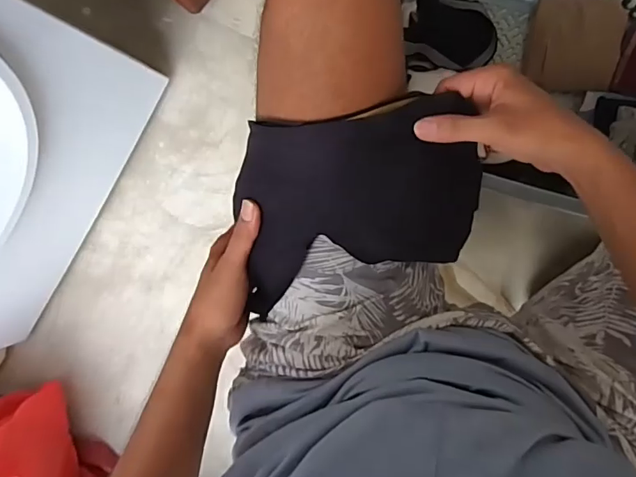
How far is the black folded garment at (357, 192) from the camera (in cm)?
41.3
